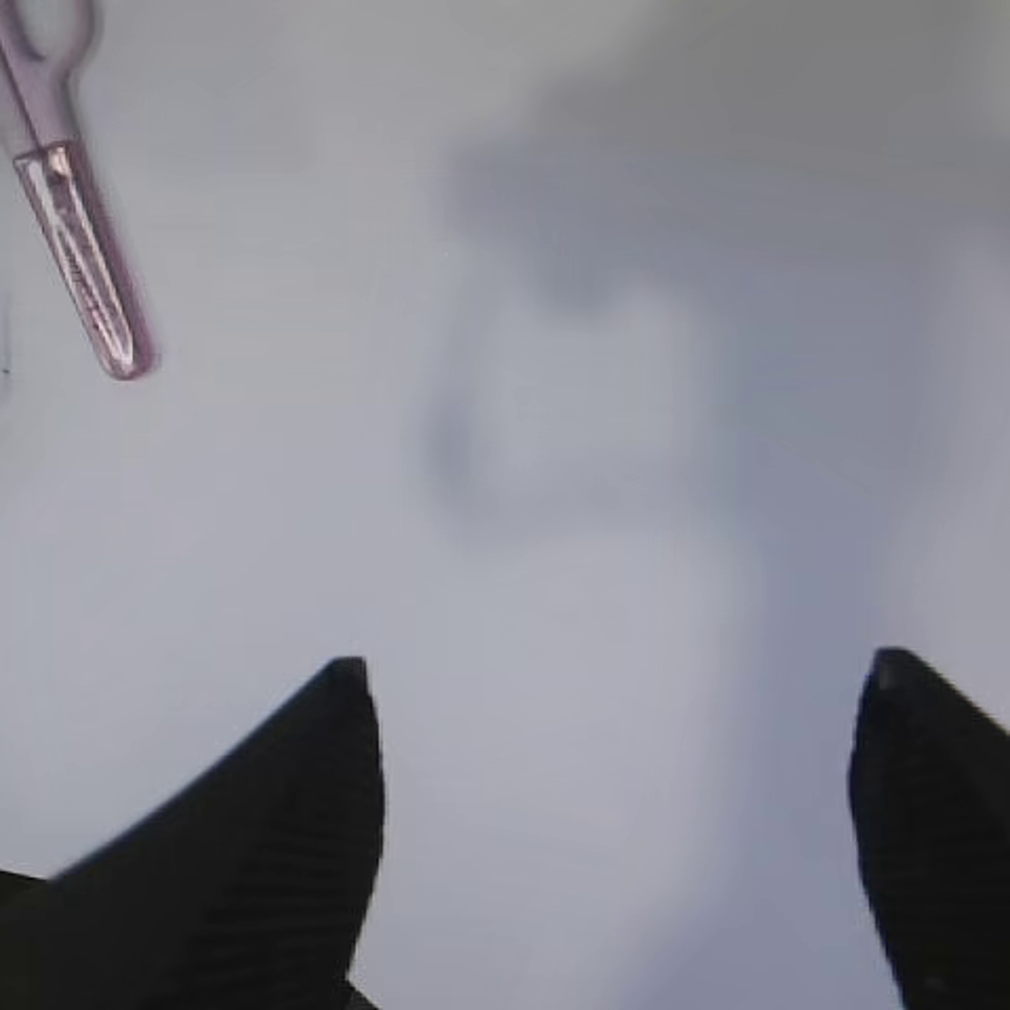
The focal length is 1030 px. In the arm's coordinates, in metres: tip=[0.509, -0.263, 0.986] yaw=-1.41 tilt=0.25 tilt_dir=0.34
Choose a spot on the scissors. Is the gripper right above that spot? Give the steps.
Scissors: pixel (22, 89)
Going straight down, the gripper lands at: (629, 434)
Offset right in the picture ~ -0.176 m
Offset up in the picture ~ 0.098 m
Picture right, in the arm's axes = (cos(yaw), sin(yaw)) = (cos(-1.41), sin(-1.41)) = (0.160, -0.987)
Picture up, in the arm's axes = (-sin(yaw), cos(yaw)) = (0.987, 0.160)
Move = offset right * picture right + offset up * picture up = -0.176 * (0.160, -0.987) + 0.098 * (0.987, 0.160) = (0.069, 0.189) m
Goal = tip + move = (0.509, -0.263) + (0.069, 0.189) = (0.578, -0.074) m
Distance to move = sqrt(0.069**2 + 0.189**2) = 0.201 m
Lined up (within 0.02 m)? 0.201 >= 0.02, so no
